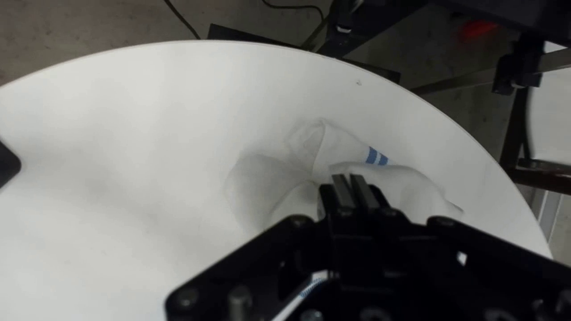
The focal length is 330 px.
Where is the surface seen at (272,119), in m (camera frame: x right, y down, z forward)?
(-0.014, -0.043, 0.339)

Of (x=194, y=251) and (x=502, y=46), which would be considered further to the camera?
(x=502, y=46)

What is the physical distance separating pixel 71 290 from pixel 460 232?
14.35 inches

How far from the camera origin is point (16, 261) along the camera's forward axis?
31.8cm

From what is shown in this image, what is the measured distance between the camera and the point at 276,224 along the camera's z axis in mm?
120

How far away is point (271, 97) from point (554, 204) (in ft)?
3.977

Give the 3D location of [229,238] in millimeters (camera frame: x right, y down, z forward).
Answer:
(-59, 81, 345)

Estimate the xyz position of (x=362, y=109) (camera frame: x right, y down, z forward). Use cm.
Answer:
(8.2, -5.6, 35.1)

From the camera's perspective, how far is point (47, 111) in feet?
1.011

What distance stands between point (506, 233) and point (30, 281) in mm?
517

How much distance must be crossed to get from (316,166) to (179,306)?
265 millimetres

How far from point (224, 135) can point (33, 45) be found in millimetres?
1061

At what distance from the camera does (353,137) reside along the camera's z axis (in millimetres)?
348

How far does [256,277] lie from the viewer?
95mm

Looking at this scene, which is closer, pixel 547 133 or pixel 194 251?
pixel 194 251

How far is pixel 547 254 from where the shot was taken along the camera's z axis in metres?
0.396

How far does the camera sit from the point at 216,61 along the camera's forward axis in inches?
12.79

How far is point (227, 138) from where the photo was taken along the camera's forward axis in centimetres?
33.4

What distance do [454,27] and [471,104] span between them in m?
0.265

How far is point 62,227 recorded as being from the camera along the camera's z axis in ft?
1.052

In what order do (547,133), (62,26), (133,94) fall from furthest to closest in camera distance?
(62,26), (547,133), (133,94)

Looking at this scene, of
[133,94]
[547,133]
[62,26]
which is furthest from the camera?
[62,26]

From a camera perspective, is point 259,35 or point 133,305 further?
point 259,35
